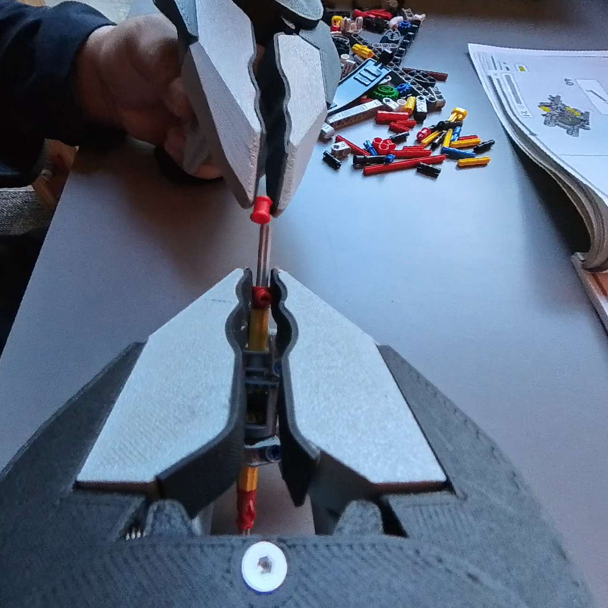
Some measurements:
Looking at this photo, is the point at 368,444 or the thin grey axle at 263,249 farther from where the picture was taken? thin grey axle at 263,249
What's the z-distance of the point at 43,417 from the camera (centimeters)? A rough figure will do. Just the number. 17
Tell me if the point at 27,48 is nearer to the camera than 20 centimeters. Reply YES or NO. NO
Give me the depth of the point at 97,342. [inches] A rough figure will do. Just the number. 8
